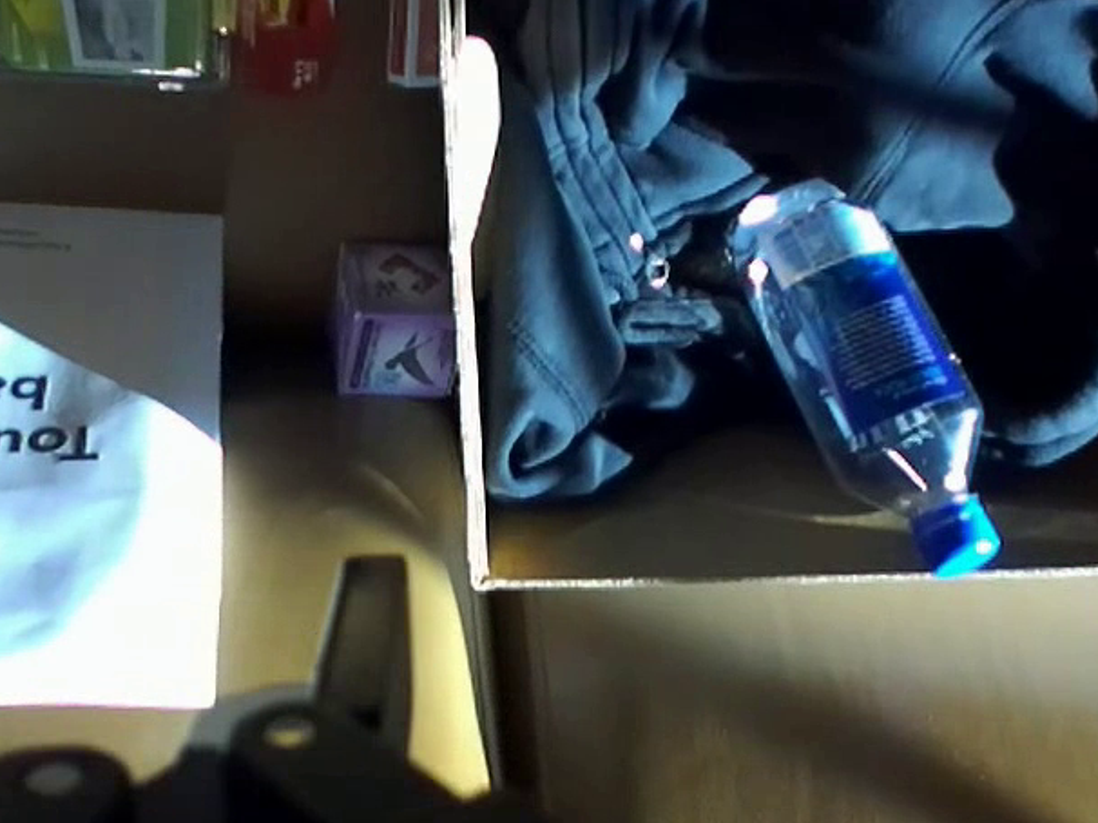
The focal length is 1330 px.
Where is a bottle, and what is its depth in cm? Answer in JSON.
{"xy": [870, 368], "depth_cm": 55.1}
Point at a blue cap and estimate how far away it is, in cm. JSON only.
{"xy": [959, 541], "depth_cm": 54.1}
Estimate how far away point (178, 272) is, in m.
0.669
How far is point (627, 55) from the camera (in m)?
0.522
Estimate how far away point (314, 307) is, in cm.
75.2
